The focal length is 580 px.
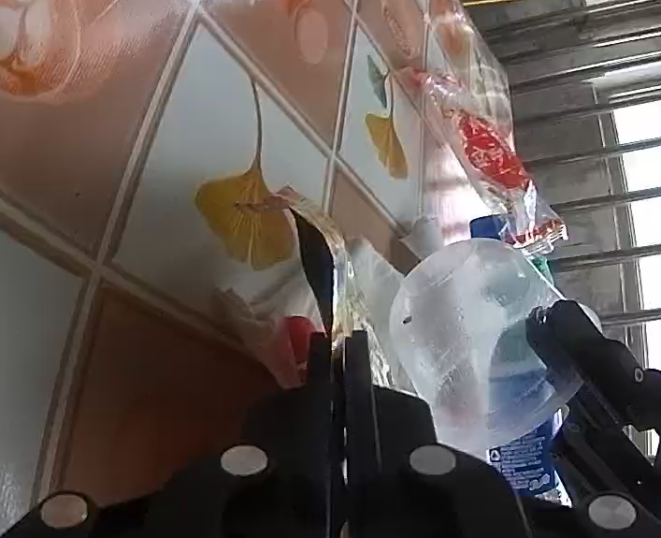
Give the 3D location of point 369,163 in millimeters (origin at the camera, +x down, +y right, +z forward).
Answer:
(-53, 20, 285)

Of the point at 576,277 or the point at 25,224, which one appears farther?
the point at 576,277

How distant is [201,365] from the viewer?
16.5cm

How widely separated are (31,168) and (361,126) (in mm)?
191

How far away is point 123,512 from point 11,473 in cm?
4.8

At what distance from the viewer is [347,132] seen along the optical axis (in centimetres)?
26.7

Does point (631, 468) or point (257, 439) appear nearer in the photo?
point (257, 439)

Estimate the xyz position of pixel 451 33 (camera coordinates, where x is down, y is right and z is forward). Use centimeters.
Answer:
(-20.3, 10.5, 46.2)

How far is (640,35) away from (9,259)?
5.711 feet

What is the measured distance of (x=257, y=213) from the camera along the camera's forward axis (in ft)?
0.65

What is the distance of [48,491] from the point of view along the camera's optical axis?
11.2cm

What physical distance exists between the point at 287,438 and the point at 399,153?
252 mm

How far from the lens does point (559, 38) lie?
5.055ft

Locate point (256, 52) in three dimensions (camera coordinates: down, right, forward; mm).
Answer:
(-82, -29, 208)

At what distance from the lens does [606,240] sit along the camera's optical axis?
1.21 meters

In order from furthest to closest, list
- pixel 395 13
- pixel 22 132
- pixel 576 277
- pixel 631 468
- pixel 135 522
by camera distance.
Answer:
1. pixel 576 277
2. pixel 395 13
3. pixel 631 468
4. pixel 22 132
5. pixel 135 522

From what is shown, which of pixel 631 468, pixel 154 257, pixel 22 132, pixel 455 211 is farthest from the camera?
pixel 455 211

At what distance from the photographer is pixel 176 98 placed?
0.546ft

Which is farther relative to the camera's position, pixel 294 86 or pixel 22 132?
pixel 294 86

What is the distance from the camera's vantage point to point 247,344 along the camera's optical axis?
0.18 metres

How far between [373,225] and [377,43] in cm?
11.7

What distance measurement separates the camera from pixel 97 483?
125mm

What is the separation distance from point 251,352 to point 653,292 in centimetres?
115.7
